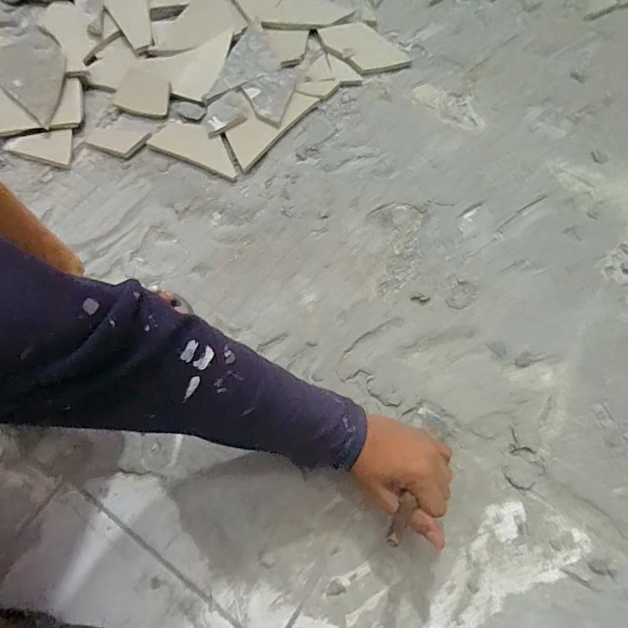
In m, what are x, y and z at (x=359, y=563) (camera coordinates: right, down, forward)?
(0.050, 0.276, 0.474)

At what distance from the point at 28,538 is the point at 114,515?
0.319 feet

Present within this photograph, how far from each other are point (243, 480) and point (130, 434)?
5.81 inches

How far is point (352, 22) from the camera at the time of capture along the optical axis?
813 millimetres

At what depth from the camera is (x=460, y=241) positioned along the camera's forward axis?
2.102ft

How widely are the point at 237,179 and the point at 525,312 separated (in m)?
0.471

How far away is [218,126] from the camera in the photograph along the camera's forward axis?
69.2cm

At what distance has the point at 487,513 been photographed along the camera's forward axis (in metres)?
0.499

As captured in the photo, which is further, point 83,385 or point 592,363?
point 592,363

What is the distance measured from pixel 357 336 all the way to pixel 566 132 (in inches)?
21.09

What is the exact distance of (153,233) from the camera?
0.639 m

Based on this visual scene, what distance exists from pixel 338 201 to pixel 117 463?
0.469 meters

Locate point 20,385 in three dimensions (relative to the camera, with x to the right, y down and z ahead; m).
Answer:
(-0.184, 0.045, 0.269)

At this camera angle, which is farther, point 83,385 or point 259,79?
point 259,79

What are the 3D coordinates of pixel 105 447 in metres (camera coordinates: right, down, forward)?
(-0.249, 0.160, 0.513)

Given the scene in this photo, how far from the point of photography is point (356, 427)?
1.419 ft

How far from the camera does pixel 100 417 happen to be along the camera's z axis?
0.321 meters

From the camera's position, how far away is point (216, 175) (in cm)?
67.5

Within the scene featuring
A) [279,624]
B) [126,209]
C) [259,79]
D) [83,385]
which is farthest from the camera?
[259,79]

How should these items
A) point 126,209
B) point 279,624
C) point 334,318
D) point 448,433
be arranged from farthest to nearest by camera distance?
point 126,209 → point 334,318 → point 448,433 → point 279,624

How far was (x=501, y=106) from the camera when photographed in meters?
0.752

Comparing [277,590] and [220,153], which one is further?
[220,153]

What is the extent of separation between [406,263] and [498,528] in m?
0.352
